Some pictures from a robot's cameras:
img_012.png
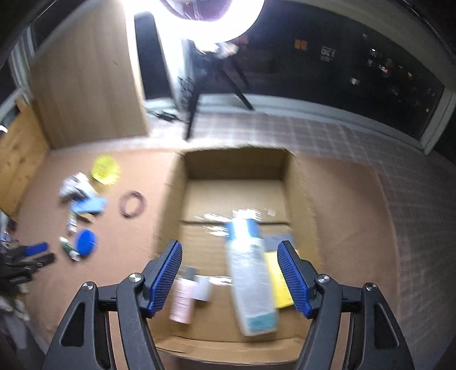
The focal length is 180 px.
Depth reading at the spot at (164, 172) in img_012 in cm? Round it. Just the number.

32

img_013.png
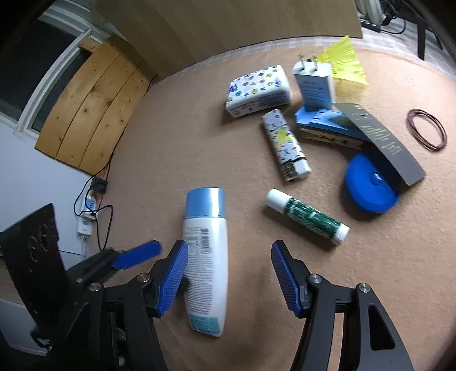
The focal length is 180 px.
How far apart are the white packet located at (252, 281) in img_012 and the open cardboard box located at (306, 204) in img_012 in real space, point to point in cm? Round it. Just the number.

11

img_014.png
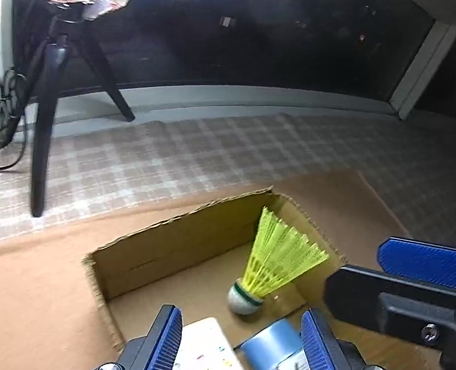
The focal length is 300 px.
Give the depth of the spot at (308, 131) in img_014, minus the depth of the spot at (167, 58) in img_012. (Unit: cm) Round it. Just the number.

21

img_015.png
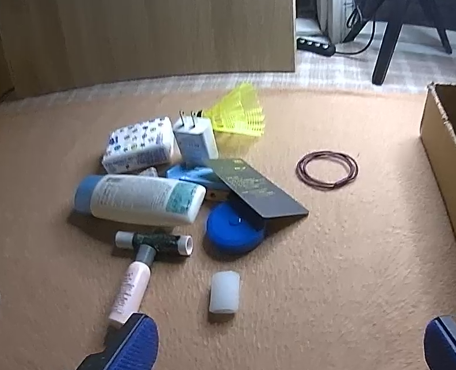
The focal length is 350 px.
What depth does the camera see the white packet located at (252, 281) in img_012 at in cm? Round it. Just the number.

18

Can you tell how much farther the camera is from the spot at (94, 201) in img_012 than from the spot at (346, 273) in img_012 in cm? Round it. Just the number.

9

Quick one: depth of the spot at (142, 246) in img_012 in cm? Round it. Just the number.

24

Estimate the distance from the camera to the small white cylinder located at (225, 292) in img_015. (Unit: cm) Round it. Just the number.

25

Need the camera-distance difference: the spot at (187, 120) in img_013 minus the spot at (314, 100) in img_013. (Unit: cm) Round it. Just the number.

13

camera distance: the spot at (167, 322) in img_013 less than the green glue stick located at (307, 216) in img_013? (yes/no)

No

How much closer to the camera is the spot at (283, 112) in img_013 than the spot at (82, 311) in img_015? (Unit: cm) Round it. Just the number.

10

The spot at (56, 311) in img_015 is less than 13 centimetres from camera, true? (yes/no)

No

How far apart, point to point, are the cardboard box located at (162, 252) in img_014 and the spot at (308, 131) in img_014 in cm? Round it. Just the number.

37

